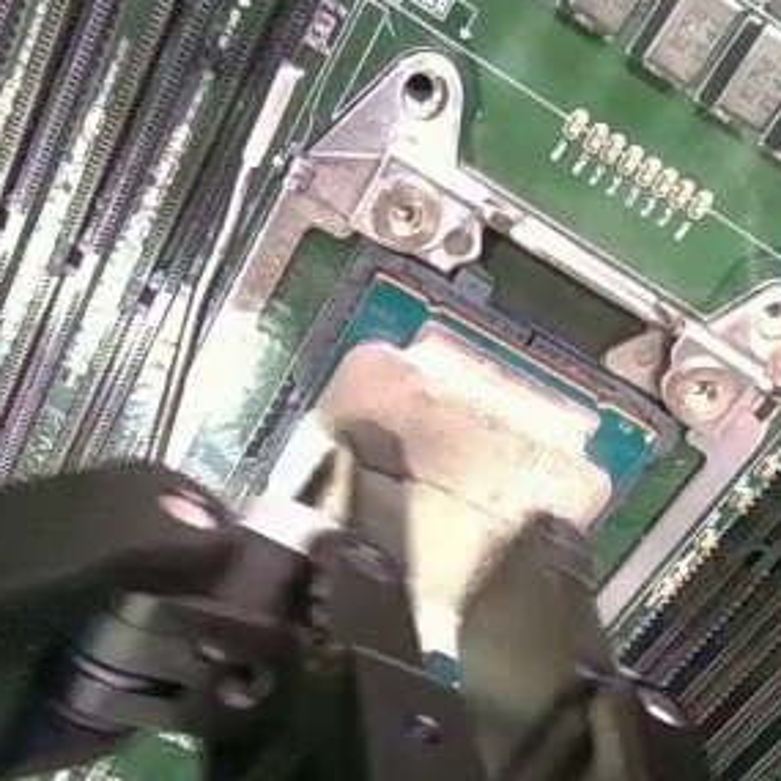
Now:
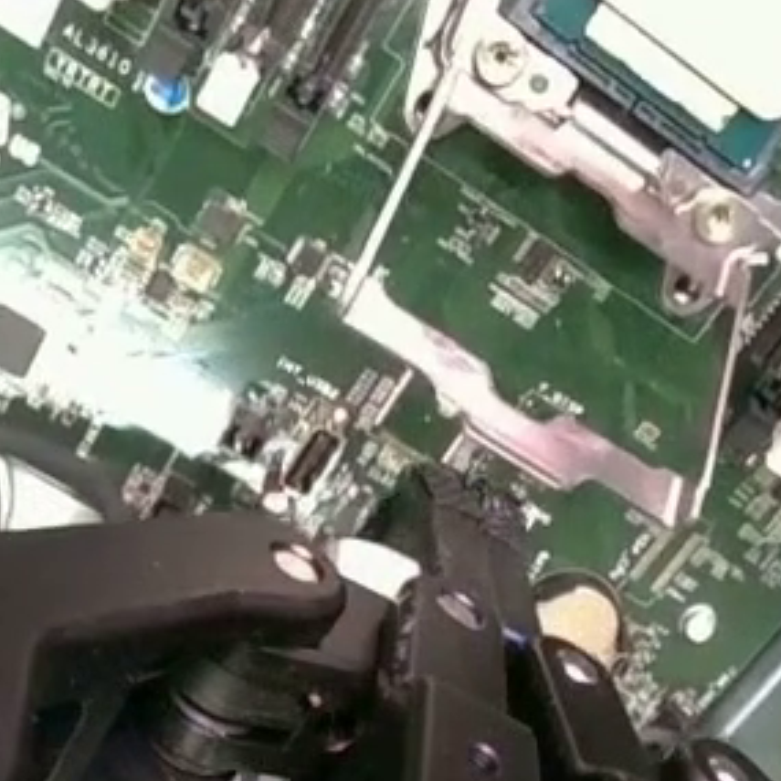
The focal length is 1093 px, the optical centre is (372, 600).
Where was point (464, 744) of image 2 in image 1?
on the gripper
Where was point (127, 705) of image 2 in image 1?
on the gripper
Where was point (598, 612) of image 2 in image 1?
out of view
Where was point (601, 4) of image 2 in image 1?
hidden
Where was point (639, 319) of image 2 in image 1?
out of view
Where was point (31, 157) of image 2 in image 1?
out of view
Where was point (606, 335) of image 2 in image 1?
out of view
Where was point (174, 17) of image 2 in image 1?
out of view
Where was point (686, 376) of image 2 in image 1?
out of view
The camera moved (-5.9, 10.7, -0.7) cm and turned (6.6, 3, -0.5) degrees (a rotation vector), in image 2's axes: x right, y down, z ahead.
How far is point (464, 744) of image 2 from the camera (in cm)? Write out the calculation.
Same point in image 1: it moves with the camera, so can't triangulate
Depth by eye ≈ 9.3 cm
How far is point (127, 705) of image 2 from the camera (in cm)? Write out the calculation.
Same point in image 1: it moves with the camera, so can't triangulate
Depth by eye ≈ 10.8 cm
